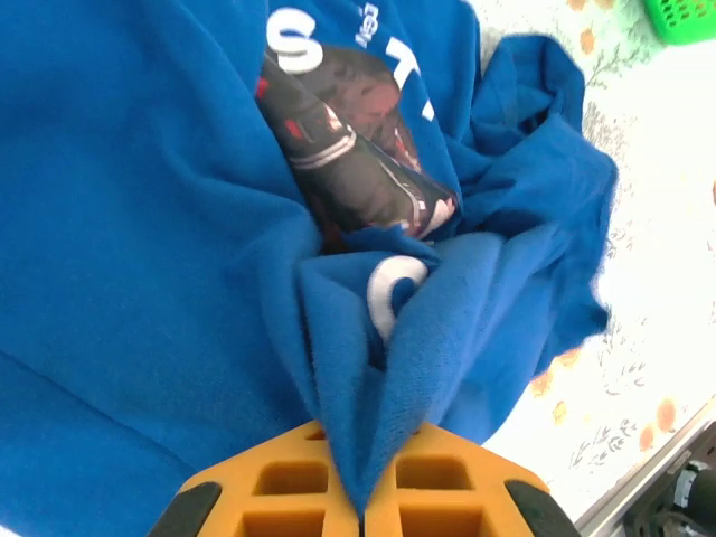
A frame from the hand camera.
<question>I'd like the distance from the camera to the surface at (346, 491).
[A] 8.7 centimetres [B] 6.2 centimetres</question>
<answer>[B]</answer>
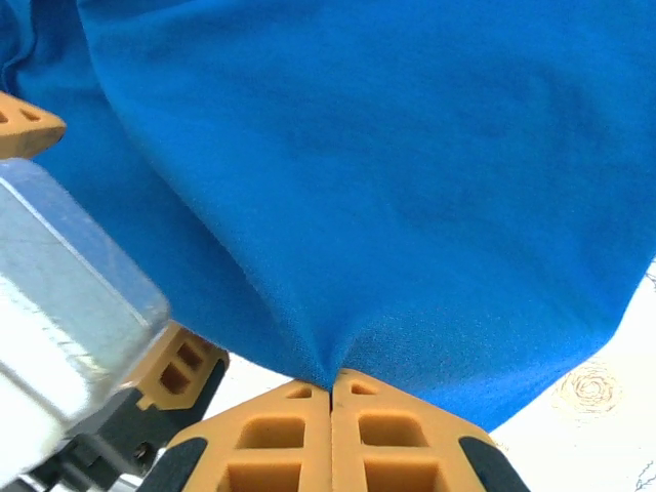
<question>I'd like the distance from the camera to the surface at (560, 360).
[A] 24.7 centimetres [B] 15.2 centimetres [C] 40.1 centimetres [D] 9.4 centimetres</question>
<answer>[B]</answer>
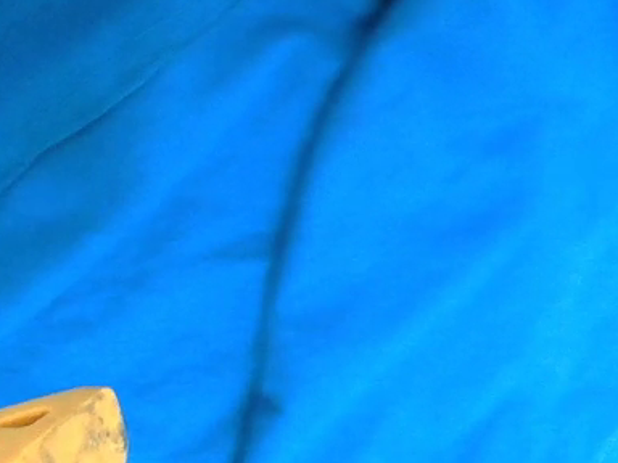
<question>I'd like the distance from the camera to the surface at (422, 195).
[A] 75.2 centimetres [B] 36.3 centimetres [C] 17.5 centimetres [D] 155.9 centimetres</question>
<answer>[C]</answer>
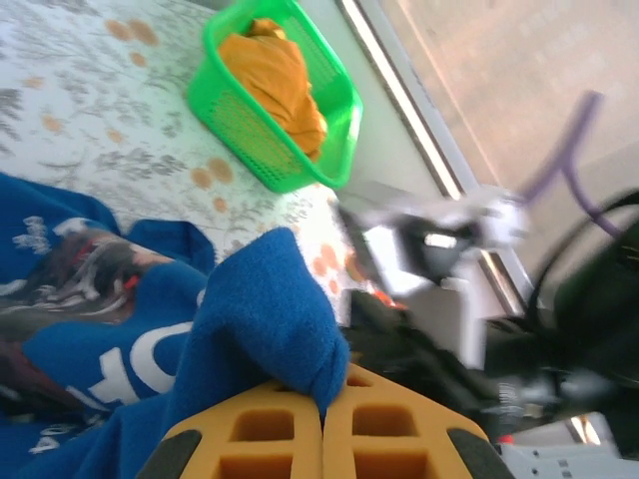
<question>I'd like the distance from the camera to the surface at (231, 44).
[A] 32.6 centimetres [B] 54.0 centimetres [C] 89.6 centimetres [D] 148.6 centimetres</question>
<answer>[B]</answer>
